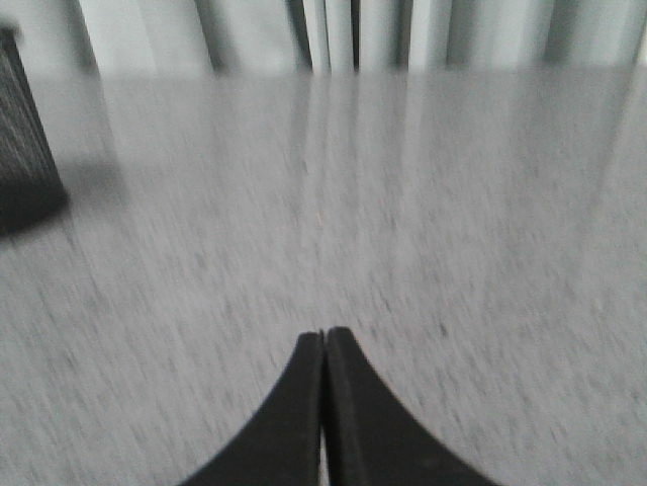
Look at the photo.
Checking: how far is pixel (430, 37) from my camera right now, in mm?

571 millimetres

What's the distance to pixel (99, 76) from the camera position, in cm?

56.8 centimetres

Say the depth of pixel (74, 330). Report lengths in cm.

21.7 centimetres

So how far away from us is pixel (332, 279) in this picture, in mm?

243 millimetres

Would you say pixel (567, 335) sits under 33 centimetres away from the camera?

yes

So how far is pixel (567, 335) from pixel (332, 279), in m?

0.106 metres

